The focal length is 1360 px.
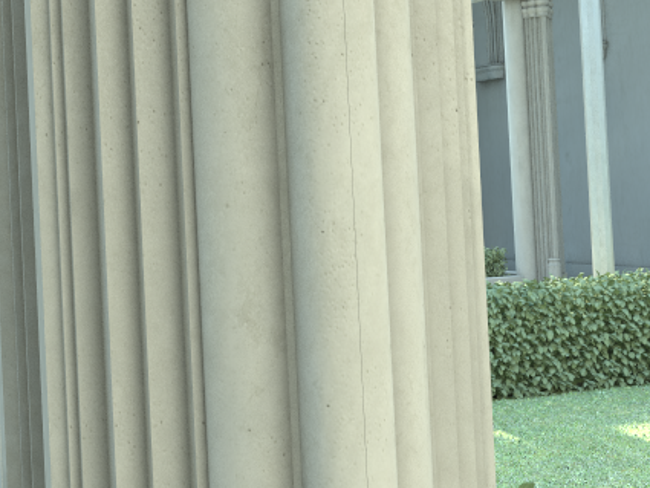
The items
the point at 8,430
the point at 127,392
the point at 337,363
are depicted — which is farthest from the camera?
the point at 8,430

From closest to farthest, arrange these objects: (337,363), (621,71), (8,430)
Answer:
1. (337,363)
2. (8,430)
3. (621,71)

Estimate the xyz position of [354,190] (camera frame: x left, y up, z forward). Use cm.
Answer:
(-4, 7, 176)

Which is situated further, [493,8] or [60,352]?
[493,8]

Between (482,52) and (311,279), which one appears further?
(482,52)

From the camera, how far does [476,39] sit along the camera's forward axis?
2644 centimetres

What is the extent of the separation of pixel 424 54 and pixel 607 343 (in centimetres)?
925

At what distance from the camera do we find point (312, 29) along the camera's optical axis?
1.74 meters

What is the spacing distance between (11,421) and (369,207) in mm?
860

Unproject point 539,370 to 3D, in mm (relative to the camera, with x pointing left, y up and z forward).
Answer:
(-1659, -980, 10726)

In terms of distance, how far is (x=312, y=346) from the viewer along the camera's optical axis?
1768 millimetres

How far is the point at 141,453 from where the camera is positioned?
1.88m

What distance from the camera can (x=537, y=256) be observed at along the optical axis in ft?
56.4

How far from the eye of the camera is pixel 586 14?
12156 mm

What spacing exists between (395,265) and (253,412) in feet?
0.92

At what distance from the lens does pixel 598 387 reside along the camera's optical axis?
431 inches

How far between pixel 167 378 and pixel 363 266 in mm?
322

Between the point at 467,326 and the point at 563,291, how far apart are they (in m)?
9.14

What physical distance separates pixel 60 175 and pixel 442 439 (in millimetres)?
680

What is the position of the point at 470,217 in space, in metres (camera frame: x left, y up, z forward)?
(-0.22, 0.04, 2.12)

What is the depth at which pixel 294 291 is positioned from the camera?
1.80m

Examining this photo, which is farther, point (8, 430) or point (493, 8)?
point (493, 8)

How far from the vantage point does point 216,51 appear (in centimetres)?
179
